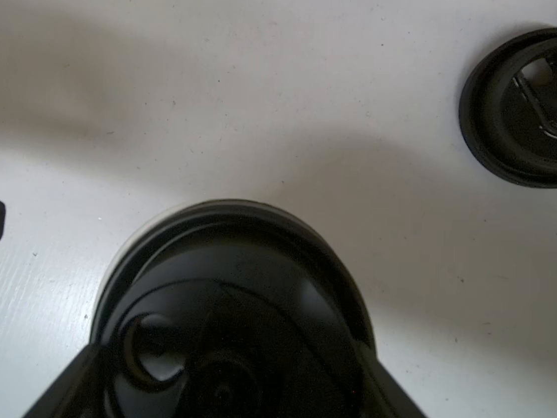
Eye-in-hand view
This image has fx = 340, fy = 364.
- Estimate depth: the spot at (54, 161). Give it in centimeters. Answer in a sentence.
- Relative to the camera, the spot at (54, 161) sits at a depth of 21.0 cm.
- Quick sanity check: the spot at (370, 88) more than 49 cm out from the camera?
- no
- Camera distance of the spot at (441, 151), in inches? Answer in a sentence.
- The spot at (441, 151) is at a depth of 9.2 in.
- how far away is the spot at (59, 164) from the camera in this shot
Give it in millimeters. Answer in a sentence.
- In camera coordinates, the spot at (59, 164) has a depth of 210 mm.
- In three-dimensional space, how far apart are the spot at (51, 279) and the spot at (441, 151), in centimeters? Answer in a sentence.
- The spot at (51, 279) and the spot at (441, 151) are 26.8 cm apart.
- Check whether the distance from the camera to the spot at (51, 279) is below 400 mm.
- yes
